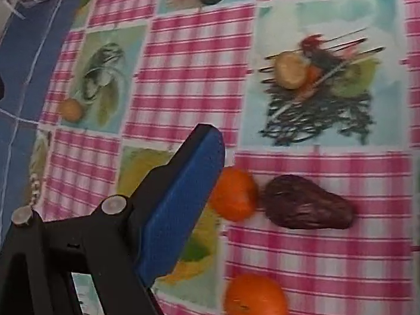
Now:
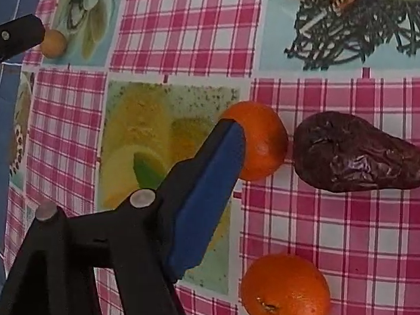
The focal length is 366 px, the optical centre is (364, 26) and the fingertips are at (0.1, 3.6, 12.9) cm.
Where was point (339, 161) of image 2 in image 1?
[293, 207]
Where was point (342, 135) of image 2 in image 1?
[295, 190]
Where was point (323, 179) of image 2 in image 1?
[281, 219]
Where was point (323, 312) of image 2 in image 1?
out of view
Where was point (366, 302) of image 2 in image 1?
[317, 312]
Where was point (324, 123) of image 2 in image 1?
[283, 181]
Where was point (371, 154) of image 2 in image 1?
[315, 203]
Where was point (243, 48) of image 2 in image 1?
[230, 128]
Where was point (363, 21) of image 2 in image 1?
[315, 111]
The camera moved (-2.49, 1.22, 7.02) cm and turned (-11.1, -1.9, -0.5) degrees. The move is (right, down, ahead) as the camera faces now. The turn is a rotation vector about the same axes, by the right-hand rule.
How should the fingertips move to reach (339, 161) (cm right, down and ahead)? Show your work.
Same point in image 1: (293, 207)
Lens distortion: too large to triangulate
Estimated depth ≈ 13.3 cm
Right of the camera ≈ -0.9 cm
Down from the camera ≈ 5.1 cm
From the fingertips = (right, down, depth) - fingertips = (-0.9, 5.1, 13.3) - (0.1, 3.6, 12.9) = (-1.0, 1.5, 0.4) cm
If I closed now, would that point be between the fingertips? maybe
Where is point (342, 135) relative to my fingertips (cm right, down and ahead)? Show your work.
Same point in image 1: (295, 190)
Lens distortion: too large to triangulate
Estimated depth ≈ 13.7 cm
Right of the camera = (x - centre x) · depth / focal length = (342 - 364) · 13.7 / 366 = -0.8 cm
Down from the camera = (y - centre y) · depth / focal length = (135 - 26) · 13.7 / 366 = 4.1 cm
From the fingertips = (right, down, depth) - fingertips = (-0.8, 4.1, 13.7) - (0.1, 3.6, 12.9) = (-0.9, 0.5, 0.8) cm
If I closed now, would that point be between the fingertips? maybe
